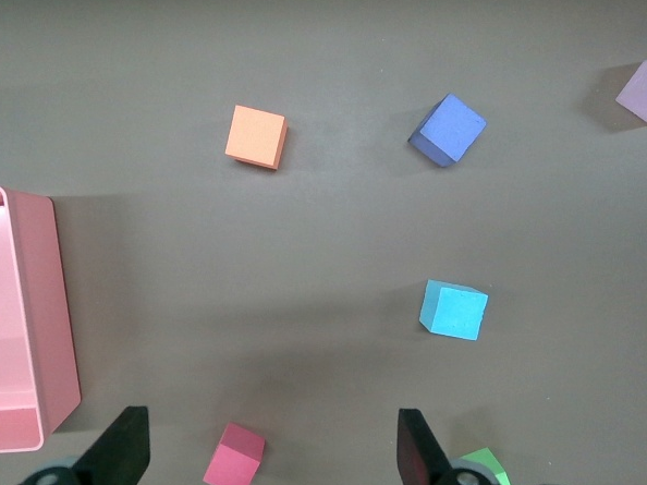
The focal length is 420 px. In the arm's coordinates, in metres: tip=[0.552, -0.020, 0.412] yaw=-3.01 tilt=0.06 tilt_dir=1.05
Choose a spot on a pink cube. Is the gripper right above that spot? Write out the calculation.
Pink cube: pixel (234, 465)
Going straight down, the gripper lands at: (305, 263)
Error right in the picture ~ -0.093 m
Error up in the picture ~ -0.253 m
Picture right, in the arm's axes = (cos(yaw), sin(yaw)) = (cos(-3.01), sin(-3.01)) = (-0.991, -0.131)
Picture up, in the arm's axes = (-sin(yaw), cos(yaw)) = (0.131, -0.991)
Move = error right * picture right + error up * picture up = -0.093 * (-0.991, -0.131) + (-0.253) * (0.131, -0.991) = (0.059, 0.263) m
Target = tip + move = (0.552, -0.020) + (0.059, 0.263) = (0.611, 0.243) m
Distance to move = sqrt(0.059**2 + 0.263**2) = 0.270 m
Lined up (within 0.02 m)? 0.270 >= 0.02, so no
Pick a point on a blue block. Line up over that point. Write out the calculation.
Blue block: pixel (449, 129)
Going straight down, the gripper lands at: (305, 263)
Error right in the picture ~ 0.173 m
Error up in the picture ~ 0.167 m
Picture right, in the arm's axes = (cos(yaw), sin(yaw)) = (cos(-3.01), sin(-3.01)) = (-0.991, -0.131)
Picture up, in the arm's axes = (-sin(yaw), cos(yaw)) = (0.131, -0.991)
Move = error right * picture right + error up * picture up = 0.173 * (-0.991, -0.131) + 0.167 * (0.131, -0.991) = (-0.150, -0.188) m
Target = tip + move = (0.552, -0.020) + (-0.150, -0.188) = (0.402, -0.208) m
Distance to move = sqrt((-0.150)**2 + (-0.188)**2) = 0.241 m
Lined up before moving (within 0.02 m)? 0.241 >= 0.02, so no
